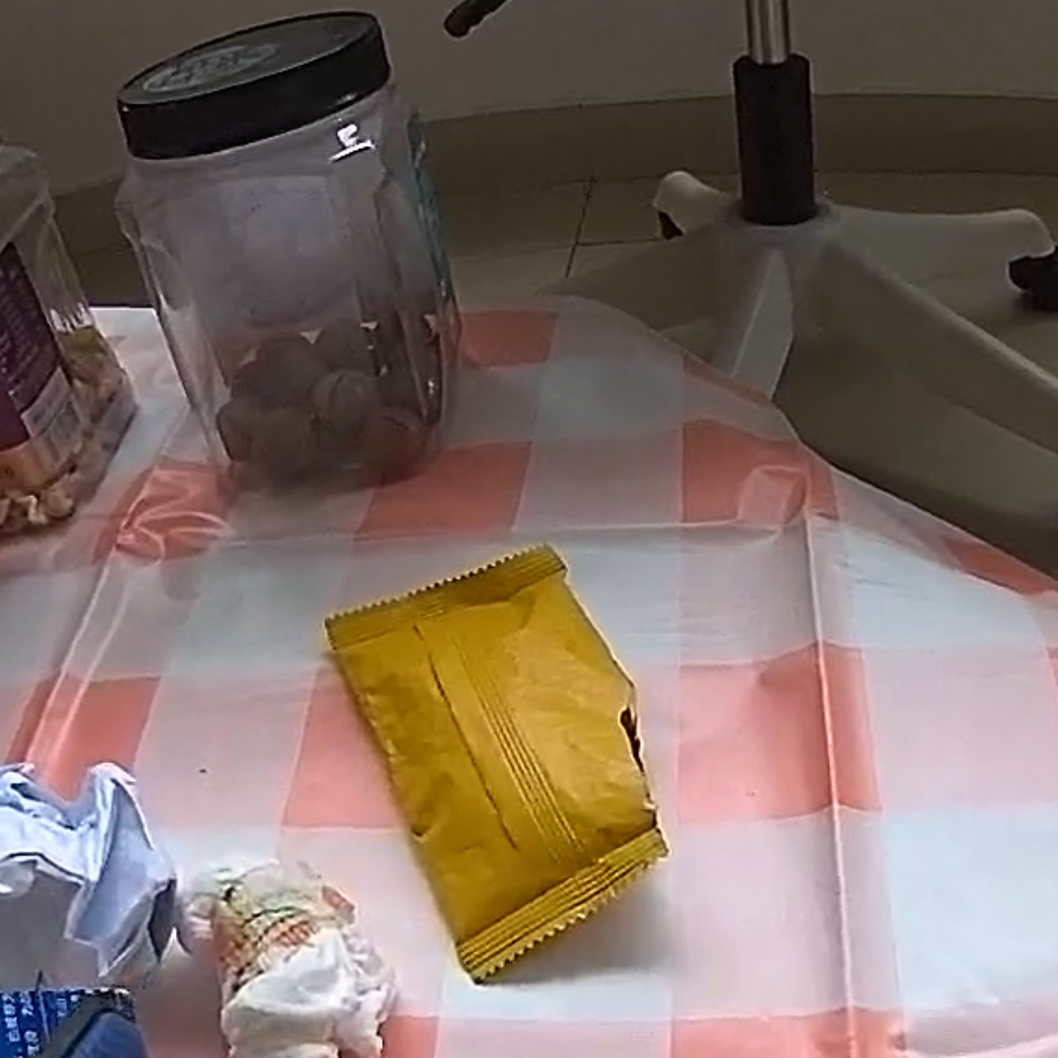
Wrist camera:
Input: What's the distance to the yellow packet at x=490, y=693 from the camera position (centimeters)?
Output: 30.6 cm
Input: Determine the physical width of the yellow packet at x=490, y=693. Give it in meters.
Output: 0.067 m
